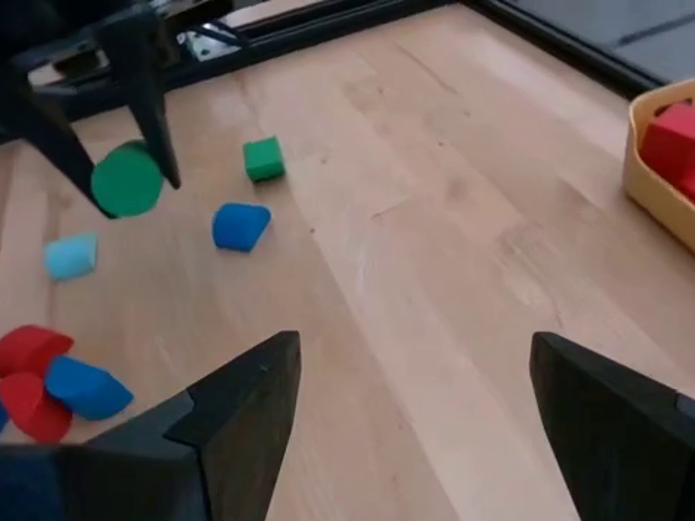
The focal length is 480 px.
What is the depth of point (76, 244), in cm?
35.2
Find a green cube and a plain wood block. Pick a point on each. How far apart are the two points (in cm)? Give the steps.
Green cube: at (261, 151), depth ≈ 39.3 cm
Plain wood block: at (682, 129), depth ≈ 27.9 cm
Offset in the image plane ≈ 27.4 cm
Depth offset = 39.3 − 27.9 = 11.4 cm
Total distance = √(offset in the image plane² + depth offset²) = √(27.4² + 11.4²) = 29.7 cm
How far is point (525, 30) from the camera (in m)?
0.508
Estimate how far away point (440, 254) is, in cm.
32.2
